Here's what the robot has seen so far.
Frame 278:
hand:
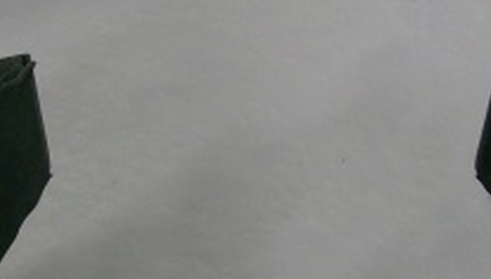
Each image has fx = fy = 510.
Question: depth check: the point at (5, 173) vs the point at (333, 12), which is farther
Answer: the point at (333, 12)

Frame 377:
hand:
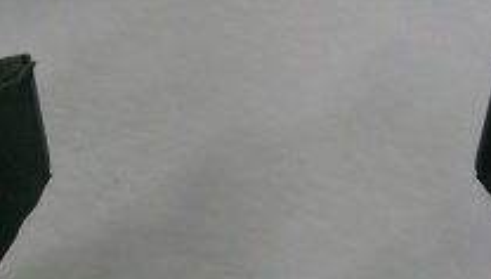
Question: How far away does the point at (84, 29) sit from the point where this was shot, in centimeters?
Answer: approximately 15.7cm

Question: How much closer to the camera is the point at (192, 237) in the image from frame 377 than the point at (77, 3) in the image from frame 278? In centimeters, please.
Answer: 2.7cm

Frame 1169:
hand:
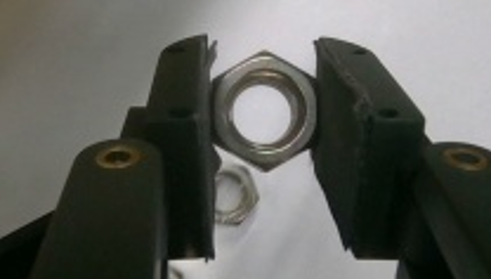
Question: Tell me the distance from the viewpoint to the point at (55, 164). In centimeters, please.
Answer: approximately 18.4cm

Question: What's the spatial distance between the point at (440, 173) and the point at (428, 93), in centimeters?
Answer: approximately 13.3cm

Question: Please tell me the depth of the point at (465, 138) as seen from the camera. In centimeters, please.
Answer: approximately 19.9cm

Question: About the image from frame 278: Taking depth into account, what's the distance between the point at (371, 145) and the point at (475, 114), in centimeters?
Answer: approximately 3.3cm

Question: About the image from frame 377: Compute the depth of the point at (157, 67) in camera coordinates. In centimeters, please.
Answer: approximately 15.2cm

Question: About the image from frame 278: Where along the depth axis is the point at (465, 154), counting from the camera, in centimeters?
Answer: approximately 14.5cm

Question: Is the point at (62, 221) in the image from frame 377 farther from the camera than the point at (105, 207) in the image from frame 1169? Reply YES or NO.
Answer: YES

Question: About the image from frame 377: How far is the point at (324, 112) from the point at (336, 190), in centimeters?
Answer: approximately 2.3cm

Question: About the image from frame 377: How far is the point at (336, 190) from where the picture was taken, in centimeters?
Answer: approximately 14.0cm

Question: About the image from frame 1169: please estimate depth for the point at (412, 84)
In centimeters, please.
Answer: approximately 20.1cm

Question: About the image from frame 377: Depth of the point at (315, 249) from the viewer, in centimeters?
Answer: approximately 13.4cm

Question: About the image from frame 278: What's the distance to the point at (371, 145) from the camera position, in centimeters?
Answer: approximately 14.6cm

